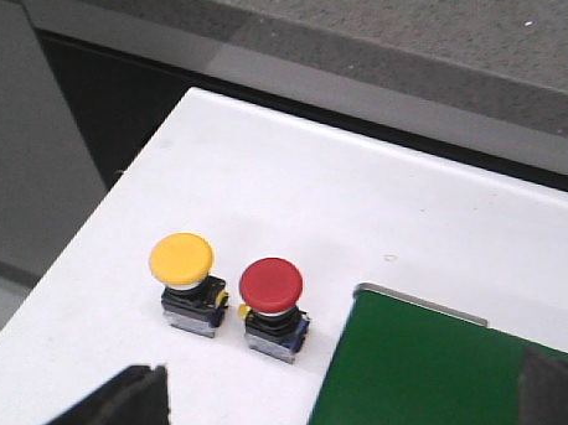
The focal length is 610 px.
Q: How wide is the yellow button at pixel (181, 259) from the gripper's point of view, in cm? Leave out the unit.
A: 3.8
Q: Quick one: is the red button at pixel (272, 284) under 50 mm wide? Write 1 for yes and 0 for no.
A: 1
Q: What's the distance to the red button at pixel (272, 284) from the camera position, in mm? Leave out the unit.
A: 364
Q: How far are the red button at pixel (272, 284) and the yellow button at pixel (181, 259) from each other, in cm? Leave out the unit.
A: 5.9
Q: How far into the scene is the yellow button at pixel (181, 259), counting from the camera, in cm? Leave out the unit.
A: 37.3
